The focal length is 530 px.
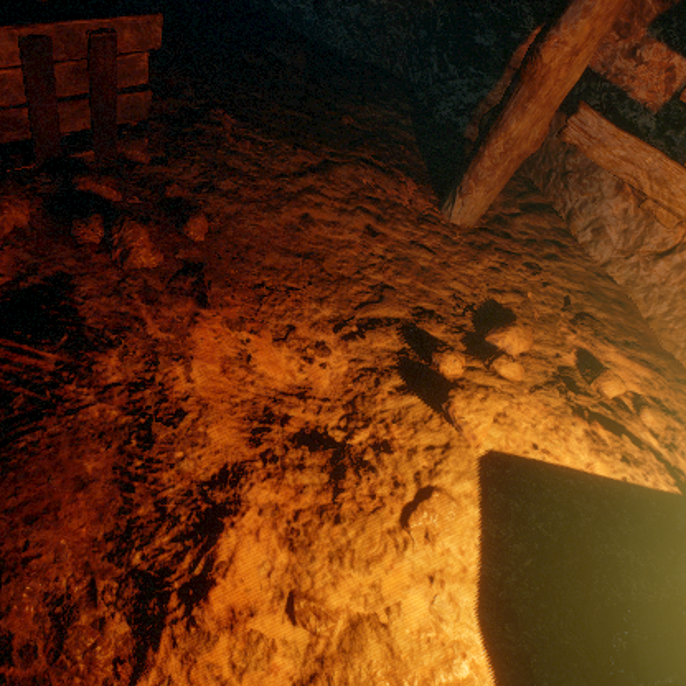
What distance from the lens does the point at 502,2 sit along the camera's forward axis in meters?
4.27

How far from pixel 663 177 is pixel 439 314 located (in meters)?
1.60

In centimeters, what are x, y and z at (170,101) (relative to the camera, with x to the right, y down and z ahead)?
(-129, -180, 378)

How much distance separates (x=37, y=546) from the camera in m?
1.89

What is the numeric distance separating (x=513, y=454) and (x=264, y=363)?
140cm

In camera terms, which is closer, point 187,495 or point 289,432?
point 187,495

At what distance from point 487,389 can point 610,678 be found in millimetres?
1390

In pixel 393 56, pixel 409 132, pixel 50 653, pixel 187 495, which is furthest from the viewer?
pixel 393 56

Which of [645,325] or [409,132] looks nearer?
[645,325]

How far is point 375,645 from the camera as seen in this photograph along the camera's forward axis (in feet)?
7.08

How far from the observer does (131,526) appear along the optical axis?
2109mm

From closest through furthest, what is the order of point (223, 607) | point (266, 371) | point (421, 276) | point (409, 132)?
point (223, 607), point (266, 371), point (421, 276), point (409, 132)

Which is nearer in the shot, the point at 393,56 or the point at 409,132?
the point at 409,132

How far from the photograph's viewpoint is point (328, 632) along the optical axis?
2.14m

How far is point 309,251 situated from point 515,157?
164cm

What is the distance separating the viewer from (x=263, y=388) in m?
2.82

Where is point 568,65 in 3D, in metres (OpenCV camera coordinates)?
(1.35, -1.70, 3.42)

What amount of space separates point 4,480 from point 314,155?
3030mm

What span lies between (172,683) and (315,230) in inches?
109

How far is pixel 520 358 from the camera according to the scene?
11.7 feet

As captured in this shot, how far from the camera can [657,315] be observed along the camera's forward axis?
13.9ft

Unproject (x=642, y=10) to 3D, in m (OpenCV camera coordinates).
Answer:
(2.02, -2.28, 3.88)

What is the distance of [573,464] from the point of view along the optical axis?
118 inches
